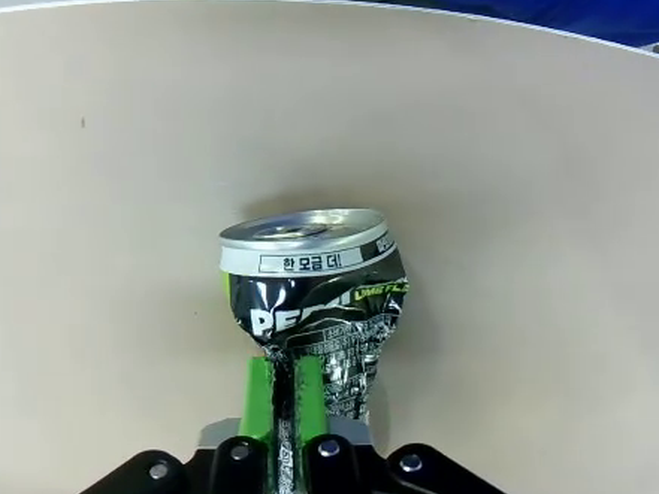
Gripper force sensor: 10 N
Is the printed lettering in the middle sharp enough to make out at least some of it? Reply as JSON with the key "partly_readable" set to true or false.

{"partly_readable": true}

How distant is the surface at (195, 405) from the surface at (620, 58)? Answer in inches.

roughly 9.1 inches

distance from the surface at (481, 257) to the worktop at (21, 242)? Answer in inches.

roughly 7.3 inches

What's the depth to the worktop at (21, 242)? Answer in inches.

roughly 7.7 inches

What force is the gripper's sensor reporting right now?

The gripper force sensor is reporting 10 N.

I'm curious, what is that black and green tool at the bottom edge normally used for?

It is normally used for grasping and picking up objects.

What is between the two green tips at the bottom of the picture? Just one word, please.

Can

